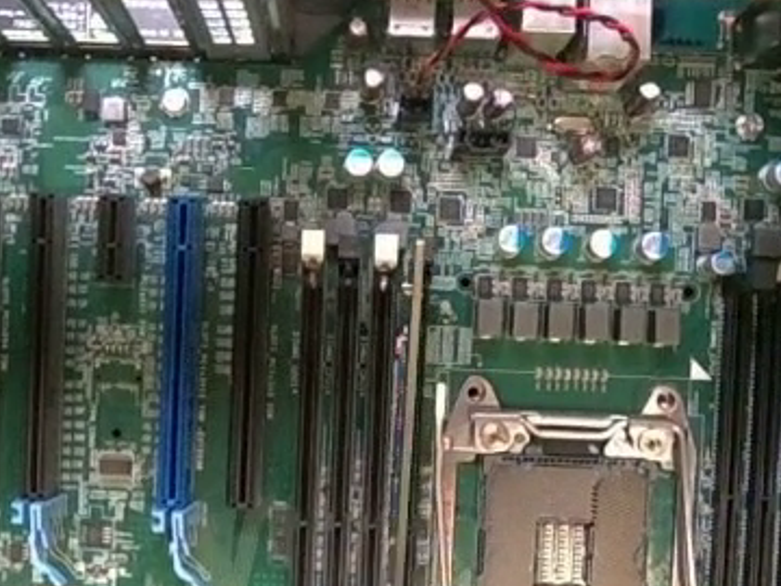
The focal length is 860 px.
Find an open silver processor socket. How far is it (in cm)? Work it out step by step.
Pixel: (565, 554)
Endpoints: (434, 530), (692, 544)
Apparent size = sqrt((692 - 434)^2 + (544 - 530)^2) = 258 px
True size: about 7.7 cm
Depth = focal length * true size / apparent size = 860 * 7.7 / 258 = 25.7 cm
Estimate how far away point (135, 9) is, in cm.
22.5
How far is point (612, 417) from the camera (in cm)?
25.3
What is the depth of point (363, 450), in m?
0.253
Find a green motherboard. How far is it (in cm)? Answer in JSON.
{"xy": [118, 383], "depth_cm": 25.8}
